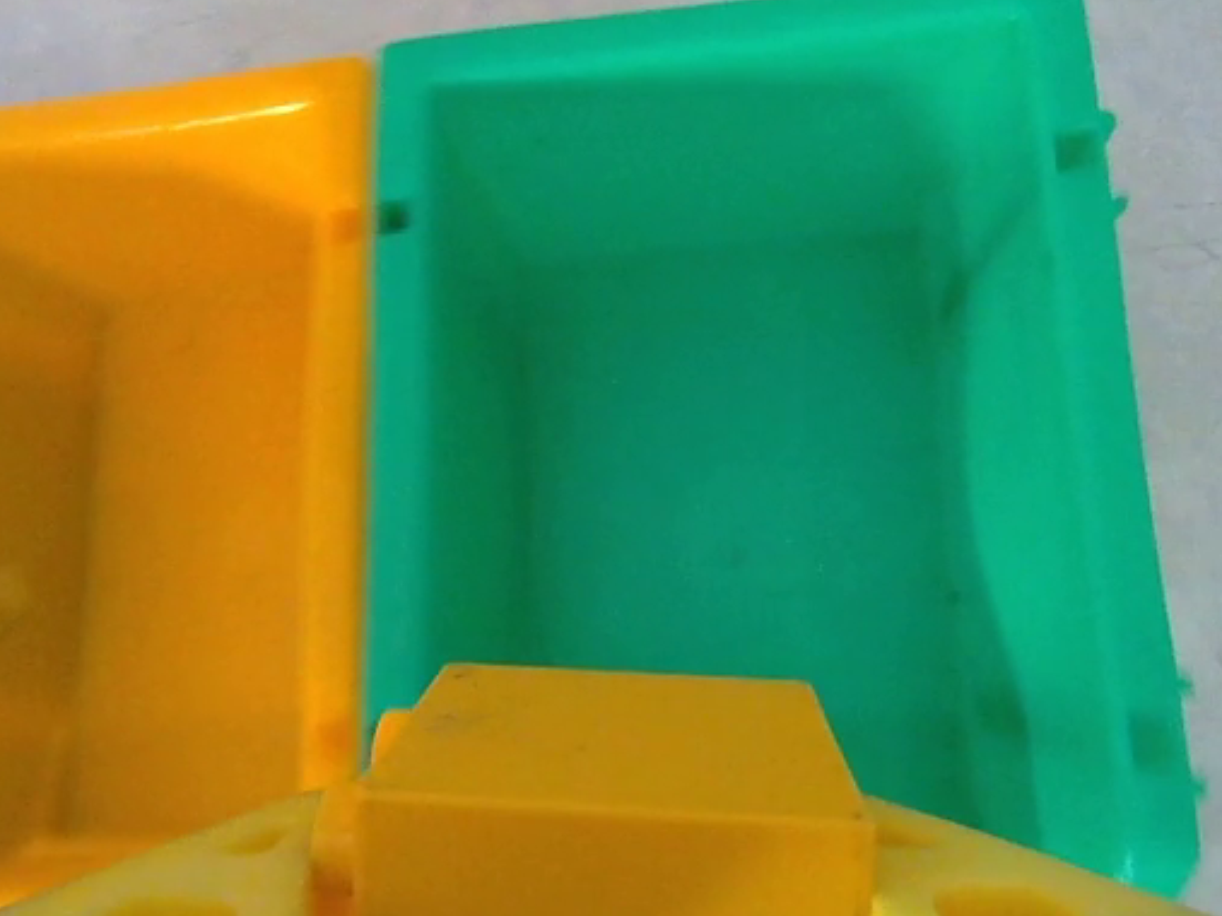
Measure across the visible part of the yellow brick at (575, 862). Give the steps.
True size: about 3.6 cm
Opposite edges: (357, 862), (871, 862)
Apparent size = 871 - 357 = 514 px
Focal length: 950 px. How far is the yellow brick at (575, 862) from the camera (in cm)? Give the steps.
Depth = focal length * true size / apparent size = 950 * 3.6 / 514 = 6.7 cm
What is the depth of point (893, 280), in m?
0.22
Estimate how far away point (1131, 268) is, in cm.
21.6
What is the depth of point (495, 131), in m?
0.18
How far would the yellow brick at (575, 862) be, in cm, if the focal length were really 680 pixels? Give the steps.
Depth = focal length * true size / apparent size = 680 * 3.6 / 514 = 4.8 cm
